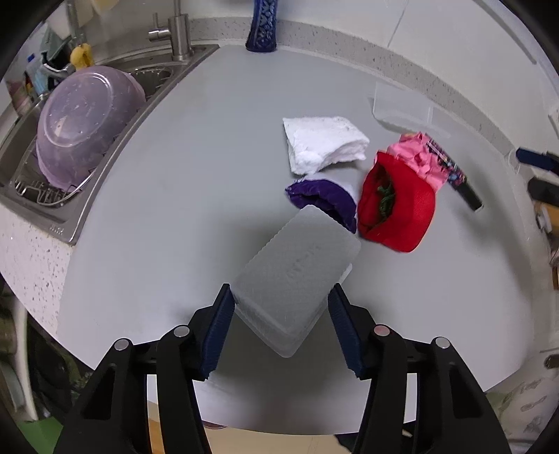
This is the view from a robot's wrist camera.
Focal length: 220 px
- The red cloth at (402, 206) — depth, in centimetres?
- Close to 12.0 centimetres.
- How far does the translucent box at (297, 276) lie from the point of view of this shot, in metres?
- Roughly 0.104 metres from the viewpoint.
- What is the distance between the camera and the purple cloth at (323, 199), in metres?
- Around 0.139 metres.
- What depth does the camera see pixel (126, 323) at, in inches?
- It's about 4.5 inches away.
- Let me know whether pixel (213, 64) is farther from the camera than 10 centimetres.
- yep
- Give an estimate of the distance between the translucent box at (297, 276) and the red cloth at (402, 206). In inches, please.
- About 3.2 inches apart.
